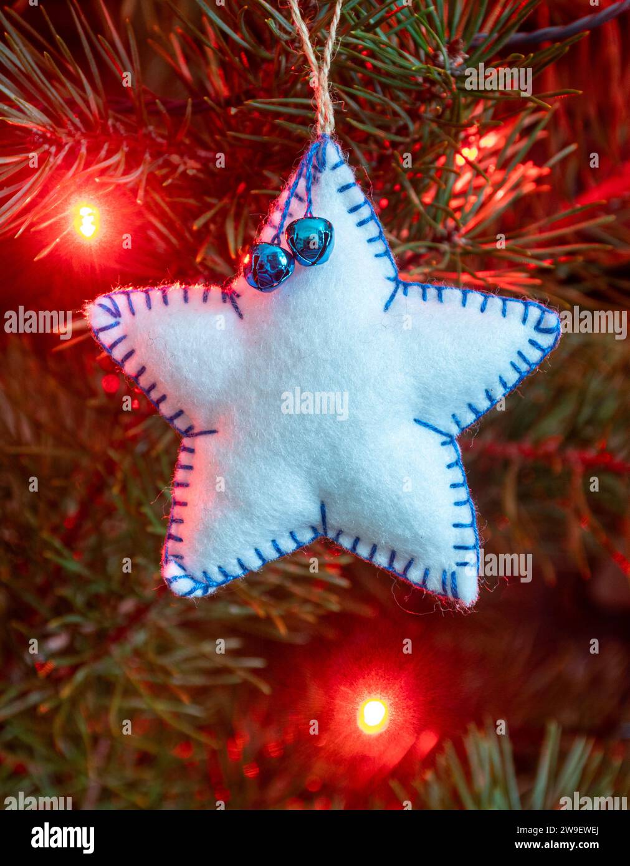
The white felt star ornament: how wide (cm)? 9
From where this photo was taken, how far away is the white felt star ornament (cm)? 20
